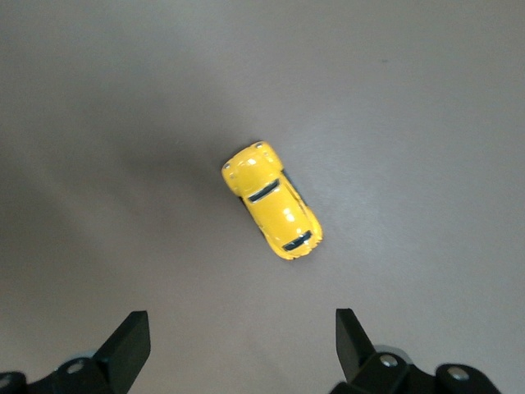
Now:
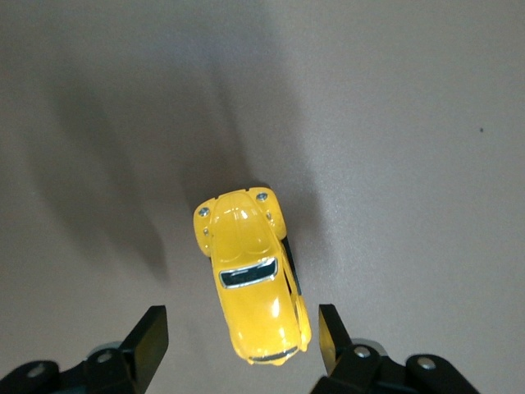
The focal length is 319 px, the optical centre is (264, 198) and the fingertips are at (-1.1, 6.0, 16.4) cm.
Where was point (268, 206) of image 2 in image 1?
[264, 151]
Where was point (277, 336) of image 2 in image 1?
[294, 225]
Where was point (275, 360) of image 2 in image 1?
[300, 247]
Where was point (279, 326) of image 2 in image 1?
[292, 218]
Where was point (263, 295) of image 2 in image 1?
[276, 201]
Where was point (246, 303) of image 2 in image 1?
[267, 208]
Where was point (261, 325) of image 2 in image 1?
[281, 220]
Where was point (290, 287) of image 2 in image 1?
[294, 194]
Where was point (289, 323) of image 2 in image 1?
[299, 216]
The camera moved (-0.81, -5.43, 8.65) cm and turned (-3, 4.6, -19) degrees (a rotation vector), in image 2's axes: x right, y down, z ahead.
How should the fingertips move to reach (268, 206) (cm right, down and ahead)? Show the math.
In image 1: (264, 151)
Lens distortion: small
Corrected for the turn = (264, 151) rotated by (3, -4.6, 19) degrees = (257, 132)
Disparity in y = 132 - 206 = -74 px
Pixels from centre = 132 - 198 = -66 px
Depth = (focal length * move down - pixels from centre * move ahead) / disparity = (319 * (-5.43) - (-66) * 8.65) / (-74) = (-1732.17 - (-570.9)) / (-74) = -1161.27 / (-74) = 15.7 cm
Right of the camera = (x - centre x) * depth / focal length = (268 - 264) * 15.7 / 319 = 0.2 cm
Down from the camera = (y - centre y) * depth / focal length = (206 - 198) * 15.7 / 319 = 0.4 cm
From the fingertips = (right, down, depth) - fingertips = (0.2, 0.4, 15.7) - (-1.1, 6.0, 16.4) = (1.3, -5.6, -0.7) cm
Between the fingers? no
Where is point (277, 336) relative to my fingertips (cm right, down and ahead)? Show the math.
In image 1: (294, 225)
Lens distortion: small
Corrected for the turn = (294, 225) rotated by (3, -4.6, 19) degrees = (261, 213)
Disparity in y = 213 - 336 = -123 px
Pixels from centre = 213 - 198 = 15 px
Depth = (focal length * move down - pixels from centre * move ahead) / disparity = (319 * (-5.43) - 15 * 8.65) / (-123) = (-1732.17 - 129.75) / (-123) = -1861.92 / (-123) = 15.1 cm
Right of the camera = (x - centre x) * depth / focal length = (277 - 264) * 15.1 / 319 = 0.6 cm
Down from the camera = (y - centre y) * depth / focal length = (336 - 198) * 15.1 / 319 = 6.5 cm
From the fingertips = (right, down, depth) - fingertips = (0.6, 6.5, 15.1) - (-1.1, 6.0, 16.4) = (1.7, 0.5, -1.3) cm
Between the fingers? yes
